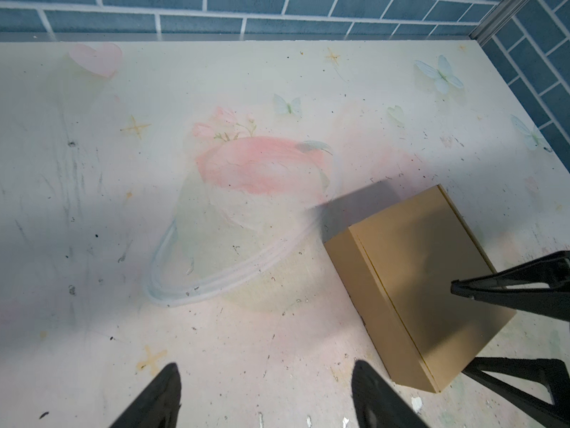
Q: Given pixel (303, 290) and pixel (200, 334), return the one closer to the camera.
A: pixel (200, 334)
Q: What distance separates pixel (393, 140) from the box near (420, 267)?
A: 215 mm
Q: How far are pixel (378, 290) and pixel (200, 334) from each other?
A: 163 mm
Q: Could you check if the box near (420, 267) is closer to the camera than 330 mm? Answer yes or no.
A: yes
Q: How far is pixel (380, 45) from pixel (441, 33)?
A: 237 mm
Q: hey which is further back, pixel (378, 290) or pixel (282, 217)
A: pixel (282, 217)
Q: Give me the depth of pixel (380, 45).
A: 475 mm
Q: Is it more than 200 mm from the camera to pixel (393, 140)? Answer yes or no.
A: yes
